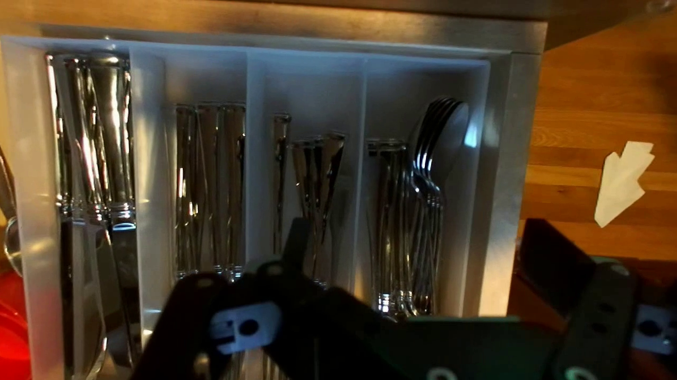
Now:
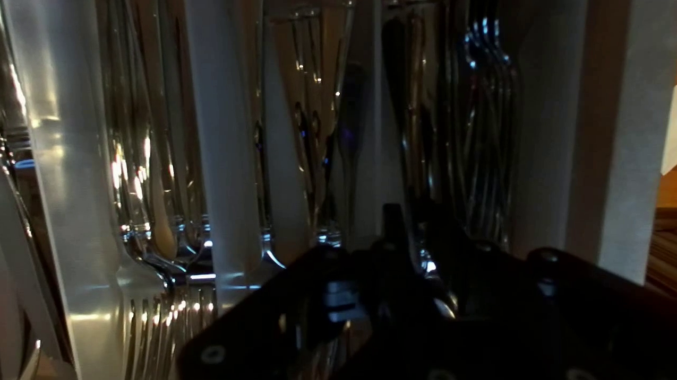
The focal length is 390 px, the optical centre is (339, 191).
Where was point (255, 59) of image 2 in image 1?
[279, 181]
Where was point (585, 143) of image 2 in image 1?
[473, 259]
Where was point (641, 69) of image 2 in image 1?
[498, 227]
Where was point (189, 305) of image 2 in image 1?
hidden
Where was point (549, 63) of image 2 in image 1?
[458, 206]
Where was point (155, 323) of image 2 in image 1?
hidden
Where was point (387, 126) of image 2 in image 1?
[361, 228]
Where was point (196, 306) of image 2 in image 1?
hidden
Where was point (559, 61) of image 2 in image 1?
[463, 207]
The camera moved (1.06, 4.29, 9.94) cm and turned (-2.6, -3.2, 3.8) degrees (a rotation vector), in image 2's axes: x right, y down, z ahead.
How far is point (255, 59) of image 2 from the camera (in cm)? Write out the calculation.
Match in image 1: (279, 181)
Lens distortion: small
With the camera's turn undone = (279, 181) rotated by (2.6, 3.2, -3.8) degrees = (300, 167)
Disparity in y = 167 - 59 = 108 px
Pixels from centre = 167 - 191 = -24 px
Depth = (focal length × move down - pixels from centre × move ahead) / disparity = (390 × 4.29 - (-24) × 9.94) / 108 = (1673.1 - (-238.56)) / 108 = 1911.66 / 108 = 17.7 cm
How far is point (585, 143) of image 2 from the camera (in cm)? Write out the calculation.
Match in image 1: (473, 259)
Lens distortion: small
With the camera's turn undone = (473, 259) rotated by (2.6, 3.2, -3.8) degrees = (501, 232)
Disparity in y = 232 - 143 = 89 px
Pixels from centre = 232 - 191 = 41 px
Depth = (focal length × move down - pixels from centre × move ahead) / disparity = (390 × 4.29 - 41 × 9.94) / 89 = (1673.1 - 407.54) / 89 = 1265.56 / 89 = 14.2 cm
